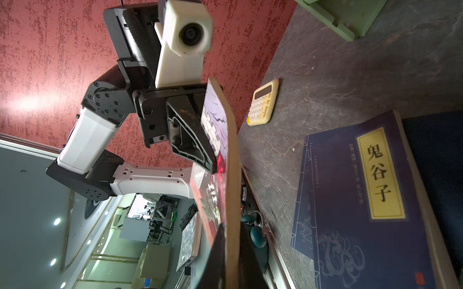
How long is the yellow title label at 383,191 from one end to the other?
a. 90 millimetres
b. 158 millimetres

a

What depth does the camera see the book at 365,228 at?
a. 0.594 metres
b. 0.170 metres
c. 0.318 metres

b

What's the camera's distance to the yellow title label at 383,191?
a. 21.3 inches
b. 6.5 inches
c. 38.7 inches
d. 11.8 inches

b

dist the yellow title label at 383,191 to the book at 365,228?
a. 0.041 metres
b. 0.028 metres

a

